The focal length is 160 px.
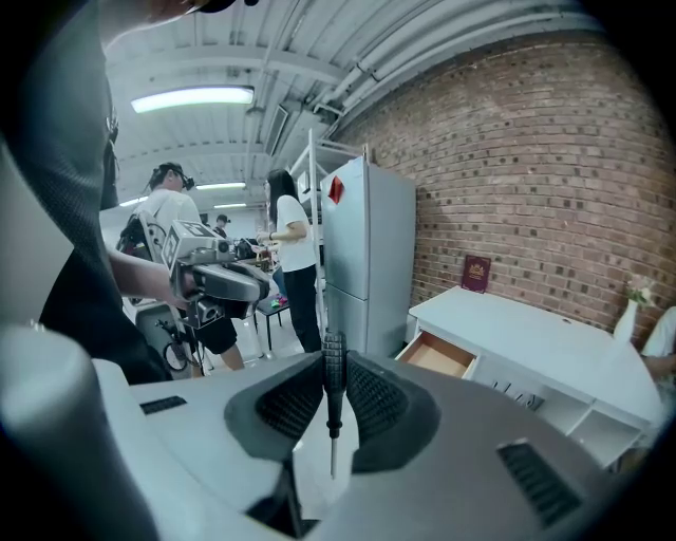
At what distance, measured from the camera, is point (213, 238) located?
0.23 meters

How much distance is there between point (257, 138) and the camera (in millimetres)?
1971

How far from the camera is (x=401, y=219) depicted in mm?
1002

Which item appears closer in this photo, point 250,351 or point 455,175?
point 455,175

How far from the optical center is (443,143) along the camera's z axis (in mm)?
805

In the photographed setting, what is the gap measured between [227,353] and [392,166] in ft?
6.21

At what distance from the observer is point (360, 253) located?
89.9 cm

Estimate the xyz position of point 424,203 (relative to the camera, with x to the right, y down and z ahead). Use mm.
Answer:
(644, -508, 1057)

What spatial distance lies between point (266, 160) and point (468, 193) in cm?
338.4

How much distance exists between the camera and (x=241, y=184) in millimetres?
3161

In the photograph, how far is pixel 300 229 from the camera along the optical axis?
87.7 centimetres

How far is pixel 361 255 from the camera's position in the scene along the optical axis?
2.947ft

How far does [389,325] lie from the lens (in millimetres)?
1165

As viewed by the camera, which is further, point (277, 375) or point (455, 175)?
point (455, 175)

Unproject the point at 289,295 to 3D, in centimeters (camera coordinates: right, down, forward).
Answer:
(-31.2, 15.7, 100.9)

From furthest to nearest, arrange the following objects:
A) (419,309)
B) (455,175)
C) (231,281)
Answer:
(455,175) → (419,309) → (231,281)

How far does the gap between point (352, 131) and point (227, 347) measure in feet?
7.72

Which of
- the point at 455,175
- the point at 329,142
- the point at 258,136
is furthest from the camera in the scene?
the point at 258,136

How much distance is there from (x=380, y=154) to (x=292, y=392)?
1725mm

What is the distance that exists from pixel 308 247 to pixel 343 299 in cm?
44.7

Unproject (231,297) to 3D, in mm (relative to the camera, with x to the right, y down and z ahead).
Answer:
(-132, 33, 177)

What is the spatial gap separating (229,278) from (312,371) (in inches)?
6.00

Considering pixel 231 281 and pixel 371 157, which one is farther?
pixel 371 157
